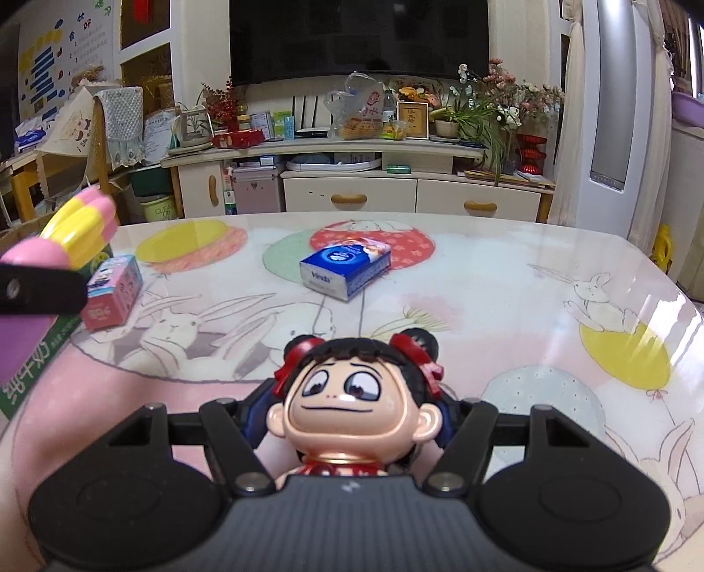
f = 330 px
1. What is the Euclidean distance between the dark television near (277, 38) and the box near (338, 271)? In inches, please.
52.9
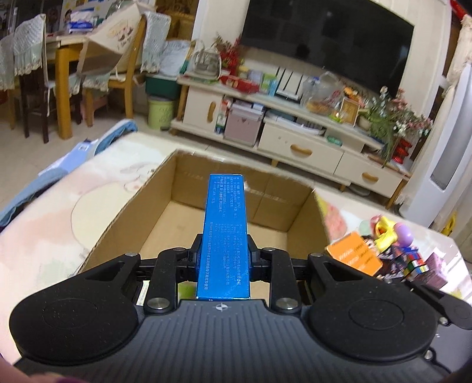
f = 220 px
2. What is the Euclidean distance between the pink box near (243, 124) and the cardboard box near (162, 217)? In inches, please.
39.1
